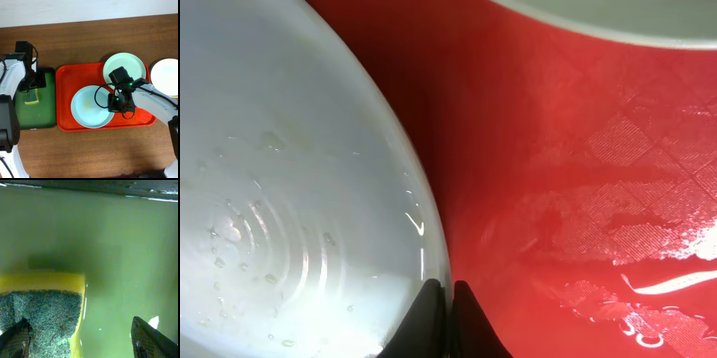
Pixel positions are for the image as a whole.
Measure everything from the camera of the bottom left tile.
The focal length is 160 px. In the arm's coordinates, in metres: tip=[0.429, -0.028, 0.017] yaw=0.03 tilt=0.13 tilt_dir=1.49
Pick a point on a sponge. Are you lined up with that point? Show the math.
Sponge: pixel (39, 304)
Spot straight below the gripper: (80, 326)
Error right in the picture ~ -0.023 m
Error up in the picture ~ 0.017 m
Picture right, in the arm's axes = (cos(yaw), sin(yaw)) = (cos(0.03), sin(0.03)) = (1.000, 0.030)
Picture up, in the arm's axes = (-sin(yaw), cos(yaw)) = (-0.030, 1.000)
Move = error right * picture right + error up * picture up = -0.023 * (1.000, 0.030) + 0.017 * (-0.030, 1.000) = (-0.024, 0.016) m
Target = tip + move = (0.429, -0.028) + (-0.024, 0.016) = (0.405, -0.012) m
Length of the move = sqrt((-0.024)**2 + 0.016**2) = 0.029 m
Lined up (within 0.02 m)? 0.029 >= 0.02, so no
